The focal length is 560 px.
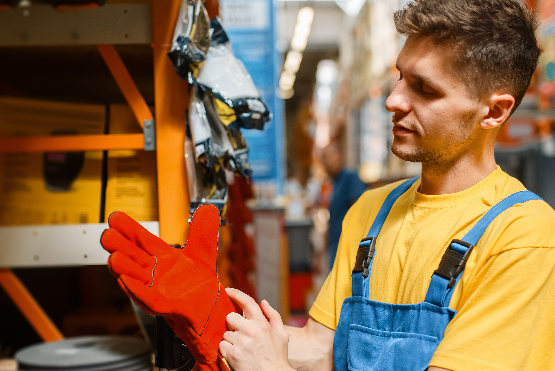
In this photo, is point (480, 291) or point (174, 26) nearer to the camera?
point (480, 291)

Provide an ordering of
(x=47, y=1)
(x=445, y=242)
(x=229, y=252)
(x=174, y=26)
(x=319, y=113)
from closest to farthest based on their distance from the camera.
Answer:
(x=47, y=1) < (x=445, y=242) < (x=174, y=26) < (x=229, y=252) < (x=319, y=113)

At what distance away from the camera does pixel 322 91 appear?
1513 cm

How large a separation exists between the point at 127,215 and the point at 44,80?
4.42 ft

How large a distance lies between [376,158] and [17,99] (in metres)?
5.06

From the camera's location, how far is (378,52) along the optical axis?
5.79 meters

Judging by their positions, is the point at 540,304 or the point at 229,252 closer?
the point at 540,304

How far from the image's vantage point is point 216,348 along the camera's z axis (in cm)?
126

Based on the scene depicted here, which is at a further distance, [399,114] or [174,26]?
[174,26]

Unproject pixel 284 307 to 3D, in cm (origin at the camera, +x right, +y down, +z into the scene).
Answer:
(6, 95, 433)

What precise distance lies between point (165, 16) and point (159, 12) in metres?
0.02

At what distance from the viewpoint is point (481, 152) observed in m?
1.35

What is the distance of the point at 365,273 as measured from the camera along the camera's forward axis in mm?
1387

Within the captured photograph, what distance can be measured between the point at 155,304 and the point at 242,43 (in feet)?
15.9

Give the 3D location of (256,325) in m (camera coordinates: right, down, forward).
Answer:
(-0.05, 0.32, 1.26)

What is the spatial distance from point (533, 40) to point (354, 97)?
7028mm

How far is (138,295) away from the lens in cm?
108

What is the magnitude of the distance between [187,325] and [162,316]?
58 millimetres

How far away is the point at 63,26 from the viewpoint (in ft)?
5.52

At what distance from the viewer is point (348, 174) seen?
5281mm

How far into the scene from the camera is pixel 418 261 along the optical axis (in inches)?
51.2

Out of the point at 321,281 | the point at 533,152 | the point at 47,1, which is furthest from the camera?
the point at 321,281

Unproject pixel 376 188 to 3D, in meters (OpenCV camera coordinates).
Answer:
(0.30, 0.01, 1.71)
